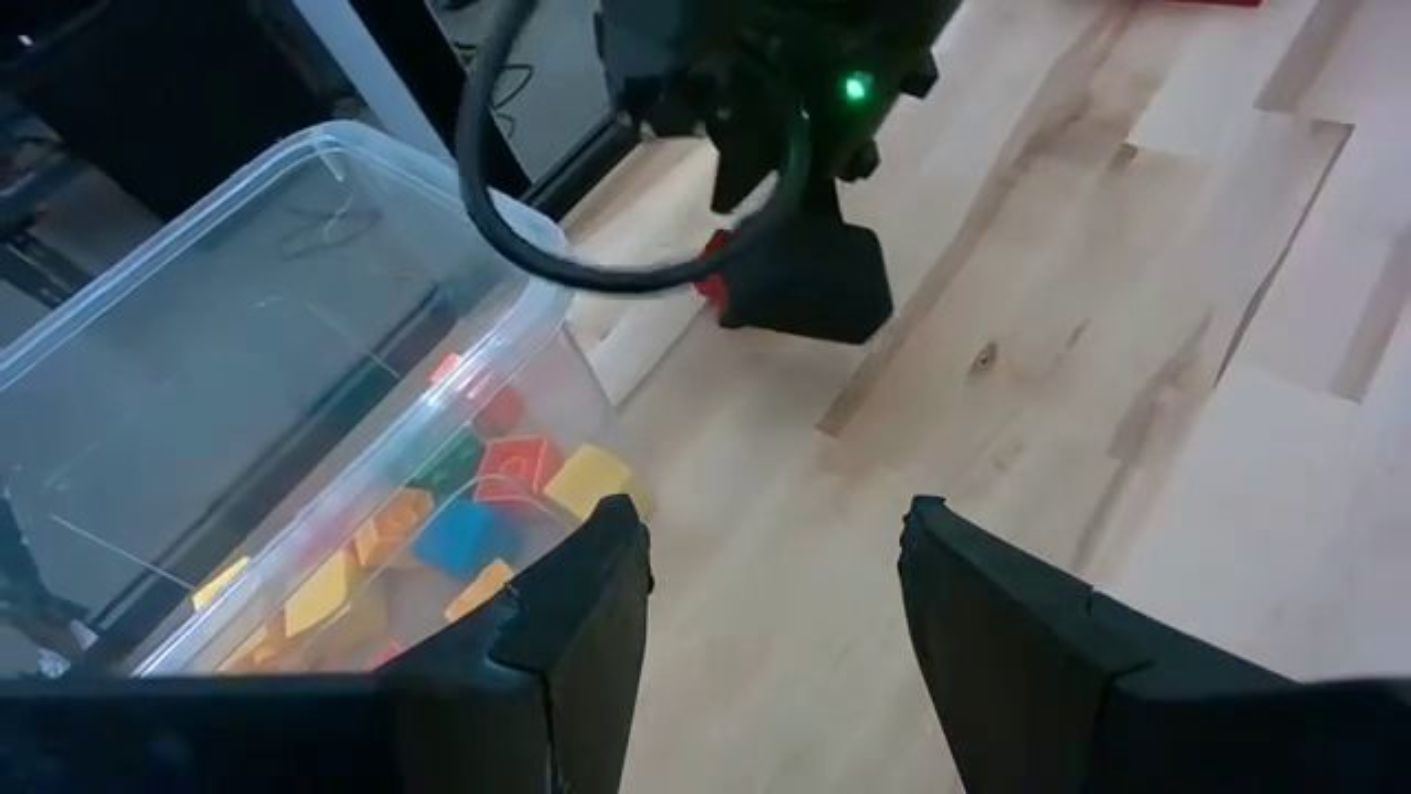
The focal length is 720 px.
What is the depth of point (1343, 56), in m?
0.360
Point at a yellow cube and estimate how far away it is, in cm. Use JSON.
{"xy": [305, 616], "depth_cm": 21.8}
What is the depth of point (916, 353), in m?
0.333
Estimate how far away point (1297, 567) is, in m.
0.244
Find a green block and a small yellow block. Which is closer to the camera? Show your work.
Green block: pixel (457, 475), depth ≈ 24.3 cm
Small yellow block: pixel (596, 475), depth ≈ 30.8 cm
Comparison: 24.3 < 30.8
Answer: green block
